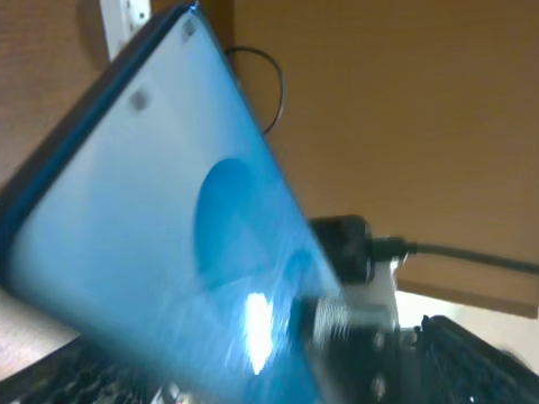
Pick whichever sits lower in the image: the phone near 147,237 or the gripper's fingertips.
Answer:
the gripper's fingertips
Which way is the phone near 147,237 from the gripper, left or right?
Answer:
left
